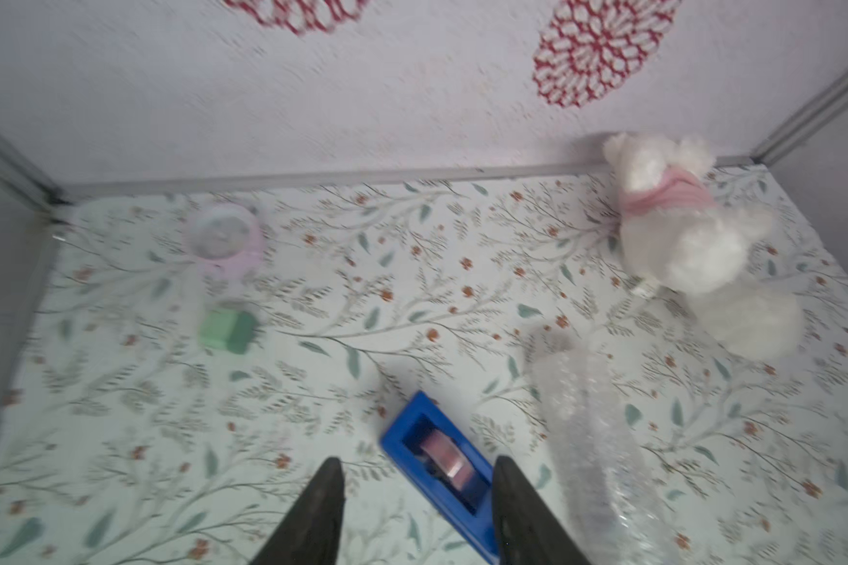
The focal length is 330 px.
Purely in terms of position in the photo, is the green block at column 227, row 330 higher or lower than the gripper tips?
higher
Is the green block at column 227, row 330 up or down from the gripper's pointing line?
down
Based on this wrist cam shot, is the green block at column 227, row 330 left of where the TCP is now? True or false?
true
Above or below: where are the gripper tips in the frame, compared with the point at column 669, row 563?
above
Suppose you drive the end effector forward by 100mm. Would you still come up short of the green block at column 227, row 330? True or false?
true
